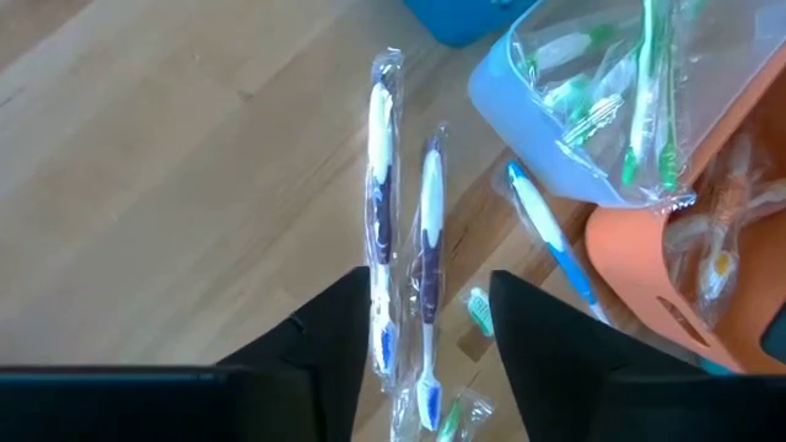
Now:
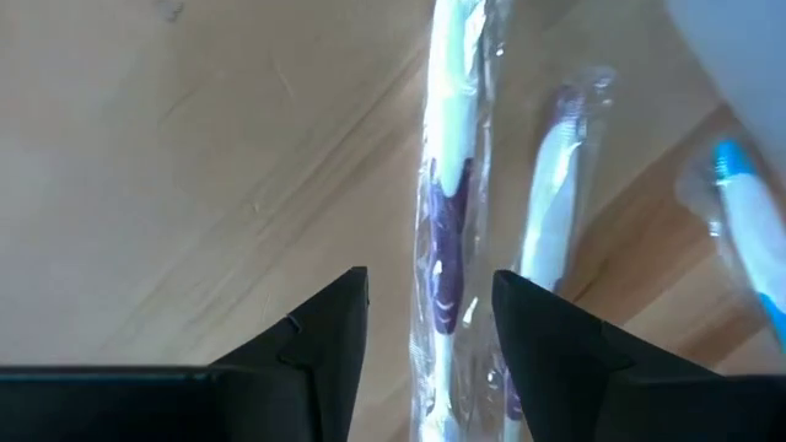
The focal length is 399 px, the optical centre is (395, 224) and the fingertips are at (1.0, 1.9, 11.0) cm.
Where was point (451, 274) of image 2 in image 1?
[384, 226]
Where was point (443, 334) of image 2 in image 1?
[382, 264]
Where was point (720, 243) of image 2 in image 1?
[522, 216]
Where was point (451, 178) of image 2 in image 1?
[381, 175]
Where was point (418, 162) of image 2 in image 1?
[365, 170]
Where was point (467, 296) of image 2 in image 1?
[394, 239]
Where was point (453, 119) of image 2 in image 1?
[382, 146]
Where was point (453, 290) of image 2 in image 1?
[386, 236]
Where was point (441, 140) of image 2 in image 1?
[377, 157]
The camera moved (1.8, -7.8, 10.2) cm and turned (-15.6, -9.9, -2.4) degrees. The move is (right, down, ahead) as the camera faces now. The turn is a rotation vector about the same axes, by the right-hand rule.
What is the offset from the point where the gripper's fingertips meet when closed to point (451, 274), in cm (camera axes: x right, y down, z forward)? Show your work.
Same point in image 1: (384, 226)
Lens distortion: small
Without the rotation = (384, 226) rotated by (15.6, 9.9, 2.4) degrees = (457, 115)
Shift in y = 115 - 274 = -159 px
Pixels from centre = 115 - 224 = -109 px
Depth = (focal length × move down - pixels from centre × move ahead) / shift = (399 × (-7.8) - (-109) × 10.2) / (-159) = (-3112.2 - (-1111.8)) / (-159) = -2000.4 / (-159) = 12.6 cm
Right of the camera = (x - centre x) × depth / focal length = (451 - 395) × 12.6 / 399 = 1.8 cm
Down from the camera = (y - centre y) × depth / focal length = (274 - 224) × 12.6 / 399 = 1.6 cm
Offset = (right, down, depth) - fingertips = (1.8, 1.6, 12.6) - (1.0, 1.9, 11.0) = (0.8, -0.3, 1.6) cm
Would the fingertips close on that exact spot? no
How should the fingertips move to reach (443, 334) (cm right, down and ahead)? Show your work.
Same point in image 1: (382, 264)
Lens distortion: small
Without the rotation = (382, 264) rotated by (15.6, 9.9, 2.4) degrees = (453, 155)
Shift in y = 155 - 334 = -179 px
Pixels from centre = 155 - 224 = -69 px
Depth = (focal length × move down - pixels from centre × move ahead) / shift = (399 × (-7.8) - (-69) × 10.2) / (-179) = (-3112.2 - (-703.8)) / (-179) = -2408.4 / (-179) = 13.5 cm
Right of the camera = (x - centre x) × depth / focal length = (443 - 395) × 13.5 / 399 = 1.6 cm
Down from the camera = (y - centre y) × depth / focal length = (334 - 224) × 13.5 / 399 = 3.7 cm
Offset = (right, down, depth) - fingertips = (1.6, 3.7, 13.5) - (1.0, 1.9, 11.0) = (0.6, 1.8, 2.5) cm
Would the fingertips close on that exact spot? no
